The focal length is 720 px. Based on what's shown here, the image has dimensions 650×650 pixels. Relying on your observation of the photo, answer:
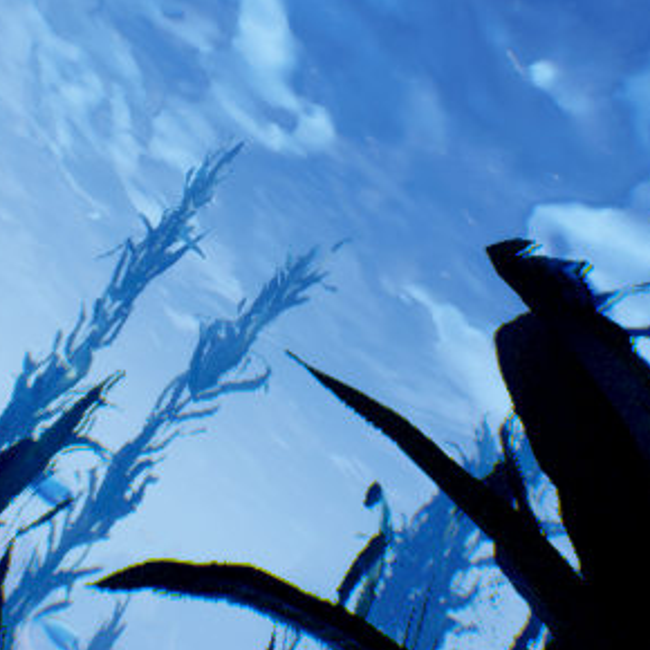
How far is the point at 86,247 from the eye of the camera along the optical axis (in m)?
27.2

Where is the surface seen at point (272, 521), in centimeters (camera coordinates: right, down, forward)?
(-333, 1087, 4505)

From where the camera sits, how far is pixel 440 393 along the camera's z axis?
20.5 metres

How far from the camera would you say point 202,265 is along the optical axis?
22.5 m

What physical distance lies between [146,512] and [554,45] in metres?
73.0

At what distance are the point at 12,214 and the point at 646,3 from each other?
26638 millimetres

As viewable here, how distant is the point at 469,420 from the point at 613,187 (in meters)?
10.3

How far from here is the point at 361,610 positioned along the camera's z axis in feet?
7.11

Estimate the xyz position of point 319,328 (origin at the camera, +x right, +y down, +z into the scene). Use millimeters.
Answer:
(-238, -64, 21479)

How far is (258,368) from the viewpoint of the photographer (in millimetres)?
26853

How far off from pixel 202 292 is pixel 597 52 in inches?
656

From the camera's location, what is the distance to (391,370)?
21102mm

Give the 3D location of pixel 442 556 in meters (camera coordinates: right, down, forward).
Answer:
(1.04, 2.04, 7.41)

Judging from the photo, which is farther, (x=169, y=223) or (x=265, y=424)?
(x=265, y=424)

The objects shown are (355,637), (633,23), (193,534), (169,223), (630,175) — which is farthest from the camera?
(193,534)

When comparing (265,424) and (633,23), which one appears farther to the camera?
(265,424)

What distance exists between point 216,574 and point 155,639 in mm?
30017

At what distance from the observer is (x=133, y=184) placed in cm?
2071

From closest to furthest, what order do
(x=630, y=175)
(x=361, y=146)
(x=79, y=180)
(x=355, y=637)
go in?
(x=355, y=637) < (x=630, y=175) < (x=361, y=146) < (x=79, y=180)

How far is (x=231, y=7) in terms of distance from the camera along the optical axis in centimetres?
1258

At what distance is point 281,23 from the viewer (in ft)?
40.3

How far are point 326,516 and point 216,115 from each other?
25.6 m

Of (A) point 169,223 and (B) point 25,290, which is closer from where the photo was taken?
(A) point 169,223
